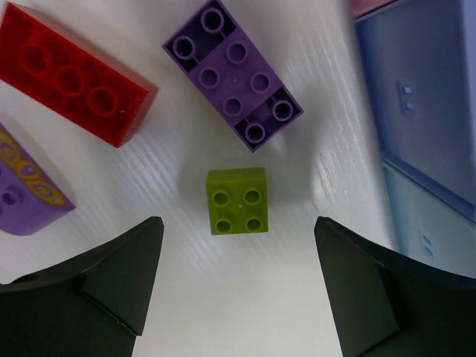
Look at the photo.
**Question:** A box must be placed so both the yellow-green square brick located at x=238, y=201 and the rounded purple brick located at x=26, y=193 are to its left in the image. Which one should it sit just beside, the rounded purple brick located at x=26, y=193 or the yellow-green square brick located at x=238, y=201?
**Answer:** the yellow-green square brick

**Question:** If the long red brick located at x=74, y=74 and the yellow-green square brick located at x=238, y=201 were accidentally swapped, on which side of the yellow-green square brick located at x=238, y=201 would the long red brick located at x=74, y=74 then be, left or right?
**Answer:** right

